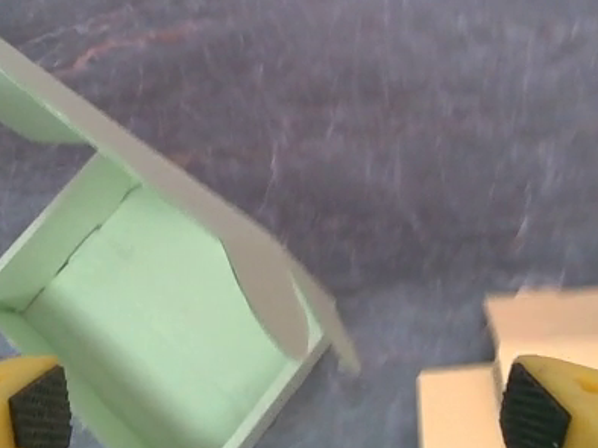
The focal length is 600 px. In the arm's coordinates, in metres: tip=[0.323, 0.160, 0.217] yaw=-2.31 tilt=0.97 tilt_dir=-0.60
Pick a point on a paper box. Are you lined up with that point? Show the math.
Paper box: pixel (182, 324)
Where the gripper would land if lowered straight down: (370, 446)
Error right in the picture ≈ -0.093 m
Error up in the picture ≈ 0.059 m
Picture right, in the arm's axes = (cos(yaw), sin(yaw)) = (cos(-2.31), sin(-2.31)) = (-0.674, -0.739)
Picture up, in the arm's axes = (-sin(yaw), cos(yaw)) = (0.739, -0.674)
Move = error right × picture right + error up × picture up = -0.093 × (-0.674, -0.739) + 0.059 × (0.739, -0.674) = (0.106, 0.029) m
Target = tip + move = (0.323, 0.160) + (0.106, 0.029) = (0.429, 0.189) m
Length of the move = √(0.106² + 0.029²) = 0.110 m
Lined up (within 0.02 m)? 0.110 ≥ 0.02, so no
